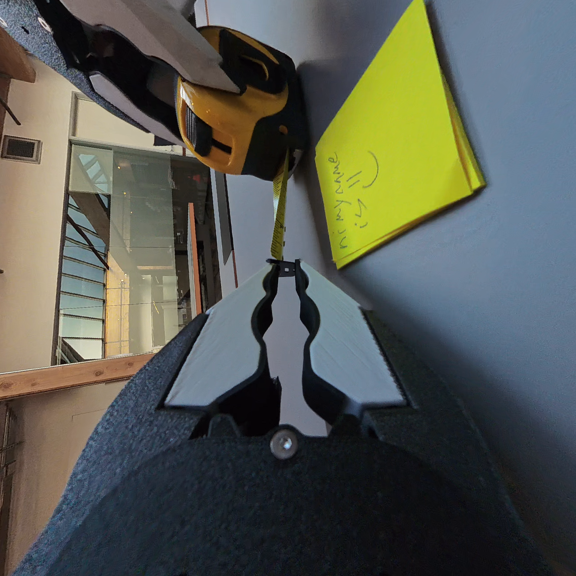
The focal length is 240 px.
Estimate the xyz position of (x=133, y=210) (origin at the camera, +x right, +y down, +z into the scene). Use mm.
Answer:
(-2570, -1286, 4008)

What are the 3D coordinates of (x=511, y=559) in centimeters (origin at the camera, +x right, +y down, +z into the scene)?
(3.6, 4.4, 3.9)

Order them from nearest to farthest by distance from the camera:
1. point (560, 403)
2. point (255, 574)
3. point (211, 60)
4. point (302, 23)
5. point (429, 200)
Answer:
1. point (255, 574)
2. point (560, 403)
3. point (429, 200)
4. point (211, 60)
5. point (302, 23)

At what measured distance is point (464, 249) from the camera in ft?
0.250

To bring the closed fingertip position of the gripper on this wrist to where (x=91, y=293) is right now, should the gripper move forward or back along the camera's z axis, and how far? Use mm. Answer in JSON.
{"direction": "forward", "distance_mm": 3722}

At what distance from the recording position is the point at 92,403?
11.713 feet

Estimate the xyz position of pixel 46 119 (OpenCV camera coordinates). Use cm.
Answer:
(-383.5, -267.5, 384.4)

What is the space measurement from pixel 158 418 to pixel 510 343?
0.312ft

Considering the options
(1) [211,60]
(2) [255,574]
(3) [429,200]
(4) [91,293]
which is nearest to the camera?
(2) [255,574]

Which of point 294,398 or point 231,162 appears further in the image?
point 294,398

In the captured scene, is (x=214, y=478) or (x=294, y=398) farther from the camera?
(x=294, y=398)

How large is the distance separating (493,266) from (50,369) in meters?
2.980

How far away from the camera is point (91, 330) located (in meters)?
3.716

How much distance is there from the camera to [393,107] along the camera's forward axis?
3.73 inches

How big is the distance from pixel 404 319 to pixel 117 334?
4223 millimetres

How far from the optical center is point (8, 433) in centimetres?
304.0

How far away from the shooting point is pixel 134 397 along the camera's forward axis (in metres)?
0.064

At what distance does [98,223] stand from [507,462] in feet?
17.621

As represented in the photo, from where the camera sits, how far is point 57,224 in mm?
3512

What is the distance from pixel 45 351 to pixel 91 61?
4266 mm

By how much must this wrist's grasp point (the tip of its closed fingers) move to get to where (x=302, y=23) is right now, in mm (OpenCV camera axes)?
(9, -161, 8)

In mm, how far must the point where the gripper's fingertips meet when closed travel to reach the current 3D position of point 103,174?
5260

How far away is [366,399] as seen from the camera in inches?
2.54

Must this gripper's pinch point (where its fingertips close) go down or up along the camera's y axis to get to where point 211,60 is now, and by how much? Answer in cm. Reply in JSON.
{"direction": "up", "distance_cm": 10.1}

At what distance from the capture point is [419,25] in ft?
0.275

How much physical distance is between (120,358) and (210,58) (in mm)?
2769

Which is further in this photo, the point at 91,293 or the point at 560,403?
the point at 91,293
